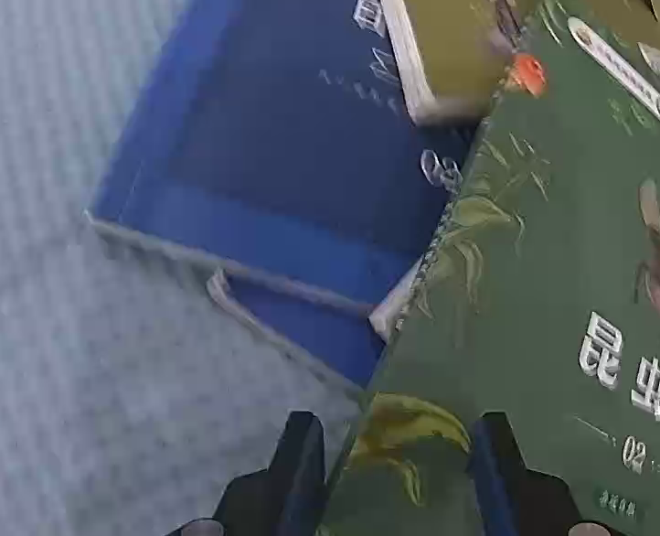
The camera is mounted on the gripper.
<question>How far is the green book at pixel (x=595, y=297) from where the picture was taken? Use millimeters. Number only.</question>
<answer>149</answer>
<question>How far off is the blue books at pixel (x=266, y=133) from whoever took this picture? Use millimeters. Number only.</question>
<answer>136</answer>
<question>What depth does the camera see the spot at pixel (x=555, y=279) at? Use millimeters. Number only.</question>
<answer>145</answer>
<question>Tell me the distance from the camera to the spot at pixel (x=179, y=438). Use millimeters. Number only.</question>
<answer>113</answer>
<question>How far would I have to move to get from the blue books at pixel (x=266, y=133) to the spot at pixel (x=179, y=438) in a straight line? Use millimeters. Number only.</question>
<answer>75</answer>
